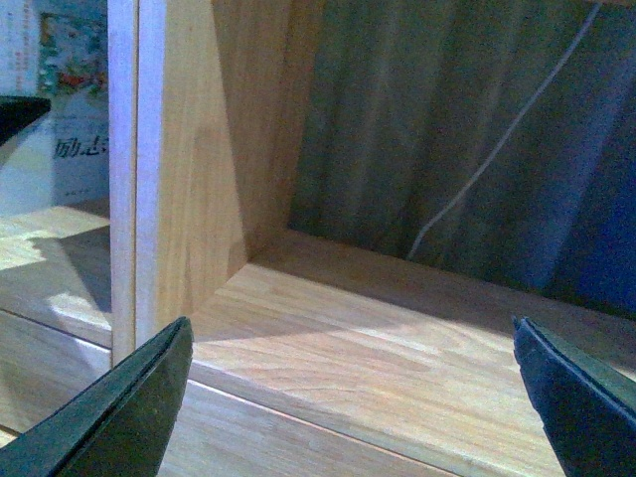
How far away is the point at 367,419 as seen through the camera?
261 millimetres

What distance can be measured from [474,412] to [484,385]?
0.137 ft

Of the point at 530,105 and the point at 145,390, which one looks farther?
the point at 530,105

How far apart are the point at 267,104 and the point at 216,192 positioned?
0.113 m

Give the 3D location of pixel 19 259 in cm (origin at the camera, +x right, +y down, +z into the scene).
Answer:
(-27.7, 1.6, 36.3)

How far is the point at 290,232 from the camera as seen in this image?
58.9 cm

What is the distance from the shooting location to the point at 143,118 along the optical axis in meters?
0.227

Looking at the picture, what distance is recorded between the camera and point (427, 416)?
0.900 ft

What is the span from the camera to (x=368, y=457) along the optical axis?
0.265 m

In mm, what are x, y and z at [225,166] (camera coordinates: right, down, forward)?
(-75, -62, 321)

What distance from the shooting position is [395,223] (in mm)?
621

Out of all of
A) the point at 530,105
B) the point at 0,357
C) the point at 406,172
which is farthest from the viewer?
the point at 406,172

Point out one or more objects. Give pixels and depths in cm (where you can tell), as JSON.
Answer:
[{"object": "pale cable", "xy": [513, 125]}, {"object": "shelf", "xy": [328, 328], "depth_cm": 35.7}]

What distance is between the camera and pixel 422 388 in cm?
30.2

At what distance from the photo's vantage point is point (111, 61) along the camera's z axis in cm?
21.9

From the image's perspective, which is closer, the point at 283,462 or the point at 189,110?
the point at 189,110

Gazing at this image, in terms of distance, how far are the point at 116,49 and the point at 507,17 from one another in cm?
48.7

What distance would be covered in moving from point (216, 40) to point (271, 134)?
0.153m
